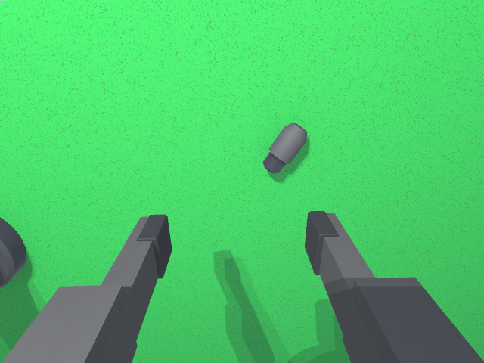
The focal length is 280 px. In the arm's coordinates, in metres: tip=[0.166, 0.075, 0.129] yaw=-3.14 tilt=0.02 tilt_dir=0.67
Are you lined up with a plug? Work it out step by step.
Plug: pixel (285, 147)
Spot straight below the gripper: (239, 170)
Gap right in the picture ≈ 0.036 m
Gap up in the picture ≈ 0.027 m
Picture right, in the arm's axes = (cos(yaw), sin(yaw)) = (cos(-3.14), sin(-3.14)) = (-1.000, -0.002)
Picture up, in the arm's axes = (-sin(yaw), cos(yaw)) = (0.002, -1.000)
Move = gap right × picture right + gap up × picture up = 0.036 × (-1.000, -0.002) + 0.027 × (0.002, -1.000) = (-0.036, -0.027) m
Goal = tip + move = (0.166, 0.075) + (-0.036, -0.027) = (0.130, 0.048) m
Distance to move = √((-0.036)² + (-0.027)²) = 0.045 m
Lined up (within 0.02 m)? 0.045 ≥ 0.02, so no
